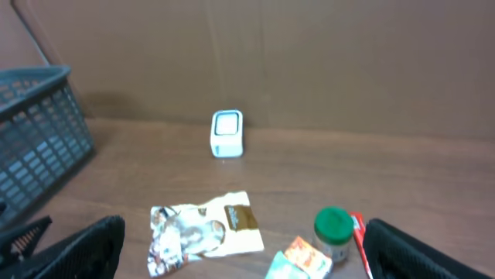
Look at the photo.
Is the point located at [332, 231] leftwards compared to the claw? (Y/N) N.
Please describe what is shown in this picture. The picture shows a brown surface holding a blue-grey basket and several small items, with dark gripper fingers visible at the lower edges.
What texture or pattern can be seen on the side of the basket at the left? The side of the basket has a pattern of rows of small openings.
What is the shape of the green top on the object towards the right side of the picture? Round
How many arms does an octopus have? Eight arms
